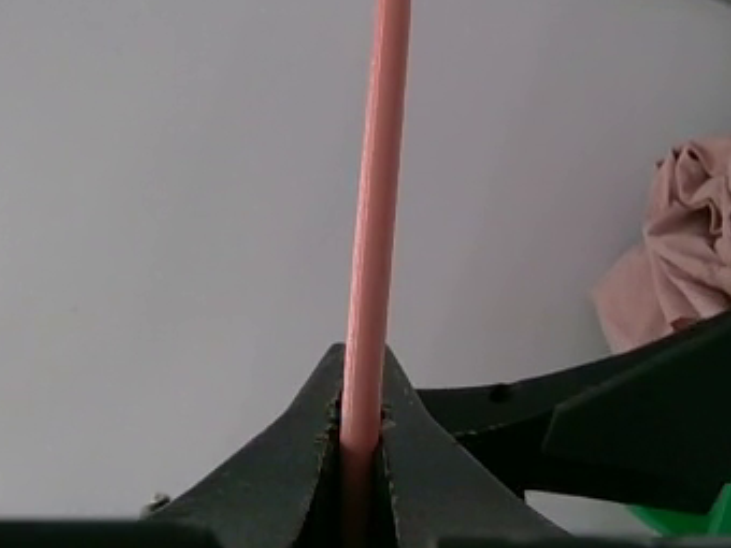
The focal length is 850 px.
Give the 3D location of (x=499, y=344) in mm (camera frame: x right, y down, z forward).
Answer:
(148, 77, 931)

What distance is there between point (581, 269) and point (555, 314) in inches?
2.30

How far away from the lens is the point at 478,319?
0.926 m

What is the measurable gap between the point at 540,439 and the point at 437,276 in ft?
2.291

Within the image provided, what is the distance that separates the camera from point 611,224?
94.3 centimetres

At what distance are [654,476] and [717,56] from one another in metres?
0.853

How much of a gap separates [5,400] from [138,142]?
0.293 meters

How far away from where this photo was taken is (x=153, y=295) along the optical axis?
87.3 cm

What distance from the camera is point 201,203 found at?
34.43 inches

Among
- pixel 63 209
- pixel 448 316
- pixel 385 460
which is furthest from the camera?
pixel 448 316

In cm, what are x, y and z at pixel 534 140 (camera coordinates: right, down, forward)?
(18.6, -14.8, 92.3)

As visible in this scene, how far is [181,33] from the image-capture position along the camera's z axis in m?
0.861

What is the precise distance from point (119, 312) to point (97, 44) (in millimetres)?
275

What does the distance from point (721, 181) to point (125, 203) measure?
23.00 inches

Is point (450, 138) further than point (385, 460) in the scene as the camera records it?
Yes

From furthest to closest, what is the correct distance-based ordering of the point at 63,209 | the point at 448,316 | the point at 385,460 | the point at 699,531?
1. the point at 448,316
2. the point at 63,209
3. the point at 699,531
4. the point at 385,460

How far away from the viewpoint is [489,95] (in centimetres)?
91.3

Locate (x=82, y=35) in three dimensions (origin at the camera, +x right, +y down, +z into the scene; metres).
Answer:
(-0.287, -0.243, 0.847)

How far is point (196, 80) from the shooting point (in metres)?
0.867

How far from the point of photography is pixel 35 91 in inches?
33.22

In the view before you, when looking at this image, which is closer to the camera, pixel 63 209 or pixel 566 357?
pixel 63 209

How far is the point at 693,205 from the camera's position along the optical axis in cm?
80.2
